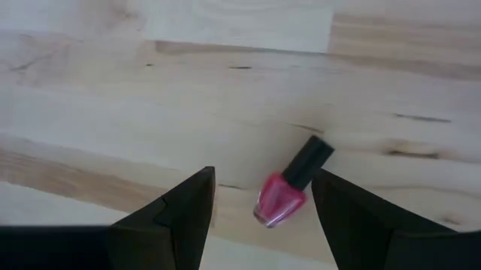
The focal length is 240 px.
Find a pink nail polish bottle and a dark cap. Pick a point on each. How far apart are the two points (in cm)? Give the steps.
Pink nail polish bottle: at (282, 198), depth ≈ 15.1 cm
Dark cap: at (311, 157), depth ≈ 14.3 cm
Offset in the image plane ≈ 3.0 cm
Depth offset = 15.1 − 14.3 = 0.8 cm
Distance = √(offset in the image plane² + depth offset²) = √(3.0² + 0.8²) = 3.1 cm
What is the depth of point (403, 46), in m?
0.139
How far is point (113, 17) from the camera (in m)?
0.185
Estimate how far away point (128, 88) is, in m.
0.189
